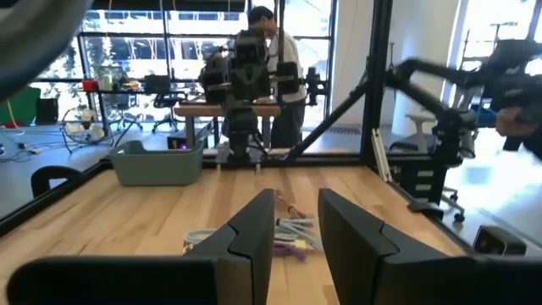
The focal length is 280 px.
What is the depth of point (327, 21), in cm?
424.6
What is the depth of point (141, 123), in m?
4.390
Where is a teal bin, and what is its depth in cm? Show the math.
Pixel: (146, 168)
Opposite edges: (112, 163), (201, 163)
Size in the image = 201 − 112 = 89 px
True size ≈ 20.1 cm
Distance from the camera = focal length × true size ÷ size in the image = 280 × 20.1 ÷ 89 = 63.2 cm
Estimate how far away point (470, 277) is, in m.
0.036
